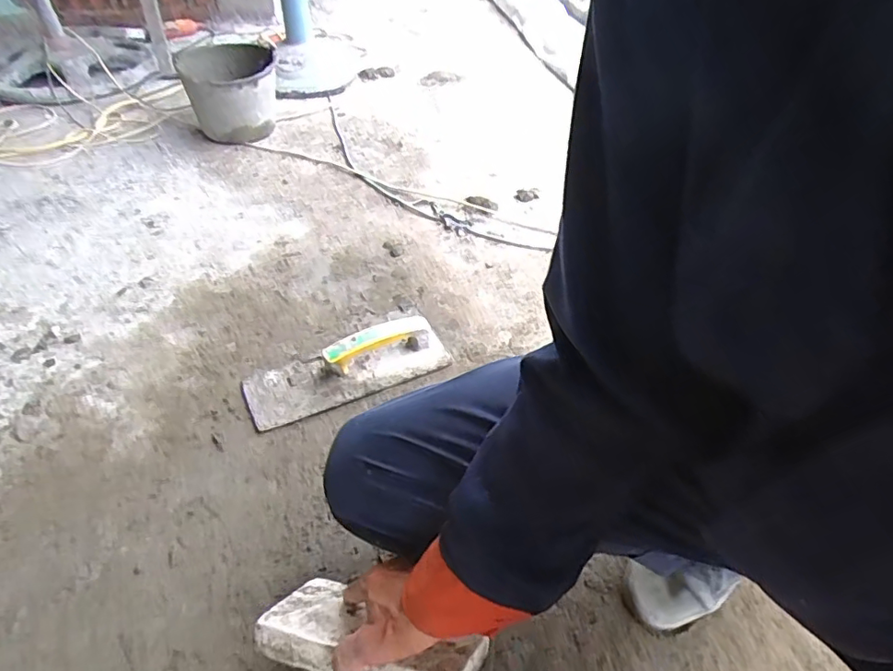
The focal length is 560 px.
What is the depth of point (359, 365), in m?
0.777
